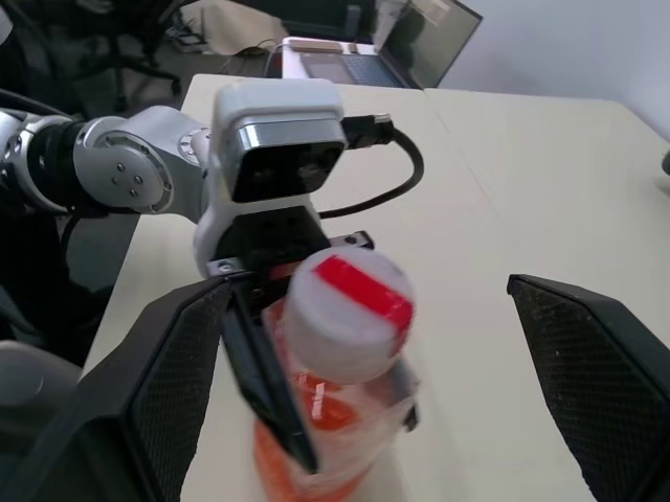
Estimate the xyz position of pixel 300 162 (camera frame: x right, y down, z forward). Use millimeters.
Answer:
(-11, -33, 154)

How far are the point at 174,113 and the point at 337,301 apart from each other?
0.203 meters

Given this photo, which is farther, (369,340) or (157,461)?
(369,340)

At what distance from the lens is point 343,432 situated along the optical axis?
0.132 meters

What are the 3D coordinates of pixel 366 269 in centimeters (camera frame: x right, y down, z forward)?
(1.1, 0.6, 12.2)

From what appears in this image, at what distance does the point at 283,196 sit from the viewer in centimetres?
17.7

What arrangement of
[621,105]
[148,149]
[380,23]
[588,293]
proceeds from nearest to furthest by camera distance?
[588,293]
[148,149]
[621,105]
[380,23]

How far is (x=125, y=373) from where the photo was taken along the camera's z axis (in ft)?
0.201

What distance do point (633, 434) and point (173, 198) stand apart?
0.247 meters

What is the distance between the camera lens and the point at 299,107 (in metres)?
0.144

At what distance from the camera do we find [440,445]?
0.892 feet

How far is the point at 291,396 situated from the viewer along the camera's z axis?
12.6 cm

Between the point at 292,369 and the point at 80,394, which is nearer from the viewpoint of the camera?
the point at 80,394

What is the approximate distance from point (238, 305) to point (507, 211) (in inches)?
16.47

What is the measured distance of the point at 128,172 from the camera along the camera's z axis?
24.6cm

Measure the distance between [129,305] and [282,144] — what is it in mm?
239

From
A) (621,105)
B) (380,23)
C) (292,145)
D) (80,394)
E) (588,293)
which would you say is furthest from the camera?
(380,23)

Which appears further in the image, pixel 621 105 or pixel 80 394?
pixel 621 105

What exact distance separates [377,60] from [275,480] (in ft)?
3.934

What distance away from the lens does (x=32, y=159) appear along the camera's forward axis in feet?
0.881

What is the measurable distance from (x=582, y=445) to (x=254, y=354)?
3.64 inches

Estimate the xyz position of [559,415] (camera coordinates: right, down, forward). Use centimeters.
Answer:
(4.6, 3.4, 8.2)

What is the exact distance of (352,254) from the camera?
4.96 inches
